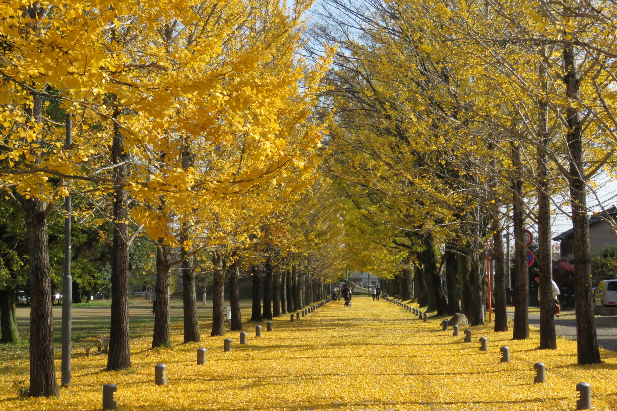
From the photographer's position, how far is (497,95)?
10062 millimetres

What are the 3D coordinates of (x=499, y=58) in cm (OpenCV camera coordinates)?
(263, -202, 786)

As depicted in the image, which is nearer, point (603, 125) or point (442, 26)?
point (603, 125)

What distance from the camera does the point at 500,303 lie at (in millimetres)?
18078

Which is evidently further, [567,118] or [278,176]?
[567,118]

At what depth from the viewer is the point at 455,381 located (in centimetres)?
982

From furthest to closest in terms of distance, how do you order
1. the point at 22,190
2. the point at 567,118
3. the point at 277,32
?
the point at 277,32 → the point at 567,118 → the point at 22,190

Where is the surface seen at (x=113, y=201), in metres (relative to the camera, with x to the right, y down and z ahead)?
(-4.01, -0.08, 11.76)

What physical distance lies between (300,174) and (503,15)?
10.5 feet

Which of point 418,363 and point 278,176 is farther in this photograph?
point 418,363

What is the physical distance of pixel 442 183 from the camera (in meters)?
16.9

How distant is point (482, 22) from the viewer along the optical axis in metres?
9.96

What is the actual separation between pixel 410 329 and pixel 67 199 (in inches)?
578

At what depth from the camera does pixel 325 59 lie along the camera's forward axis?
9031 millimetres

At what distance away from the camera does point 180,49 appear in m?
6.12

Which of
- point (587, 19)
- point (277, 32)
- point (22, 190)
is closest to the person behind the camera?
point (22, 190)

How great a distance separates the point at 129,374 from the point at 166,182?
6.70m

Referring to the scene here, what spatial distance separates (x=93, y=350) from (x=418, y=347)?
359 inches

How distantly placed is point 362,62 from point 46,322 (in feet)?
34.2

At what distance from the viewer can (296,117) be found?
919cm

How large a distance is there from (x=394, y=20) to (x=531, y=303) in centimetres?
3687

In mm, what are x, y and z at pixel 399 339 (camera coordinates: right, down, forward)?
(2795, 4143, 17578)

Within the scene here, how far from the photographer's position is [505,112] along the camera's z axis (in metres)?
13.5
